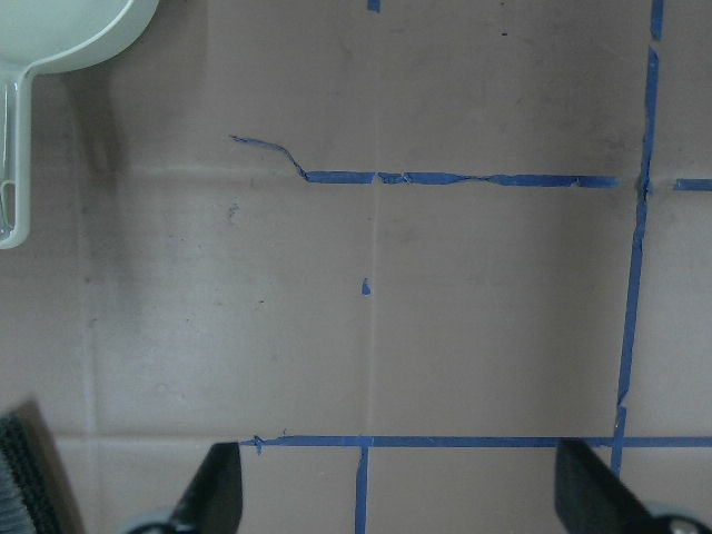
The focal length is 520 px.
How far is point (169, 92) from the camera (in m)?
0.430
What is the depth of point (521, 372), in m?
0.470
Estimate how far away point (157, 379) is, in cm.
46.3
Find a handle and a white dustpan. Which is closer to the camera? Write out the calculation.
Handle: at (16, 83), depth ≈ 36.4 cm
White dustpan: at (56, 36), depth ≈ 42.1 cm
Comparison: 36.4 < 42.1
Answer: handle
